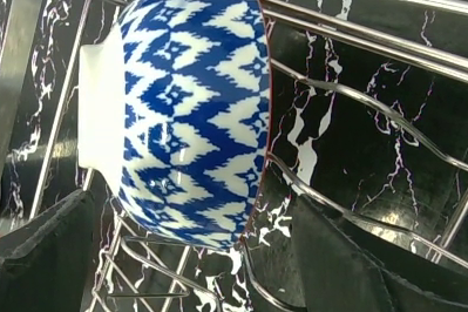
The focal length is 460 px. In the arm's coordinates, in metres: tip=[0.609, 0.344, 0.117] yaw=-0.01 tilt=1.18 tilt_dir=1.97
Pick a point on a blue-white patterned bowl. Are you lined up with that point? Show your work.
Blue-white patterned bowl: at (174, 86)
Where the gripper would land if lowered straight down: (188, 203)
Error right in the image ≈ 0.006 m, ignoring height (the point only appears left of the landing spot because of the viewpoint)
Error up in the image ≈ 0.035 m
Image right, in the arm's axes = (cos(yaw), sin(yaw)) = (cos(-0.01), sin(-0.01)) = (1.000, -0.010)
Image up, in the arm's axes = (-sin(yaw), cos(yaw)) = (0.010, 1.000)
Move = error right * image right + error up * image up = 0.006 * (1.000, -0.010) + 0.035 * (0.010, 1.000) = (0.006, 0.035) m
New position = tip + move = (0.609, 0.344) + (0.006, 0.035) = (0.615, 0.379) m
Distance to move = sqrt(0.006^2 + 0.035^2) = 0.036 m
Lined up (within 0.02 m)? 0.036 >= 0.02, so no
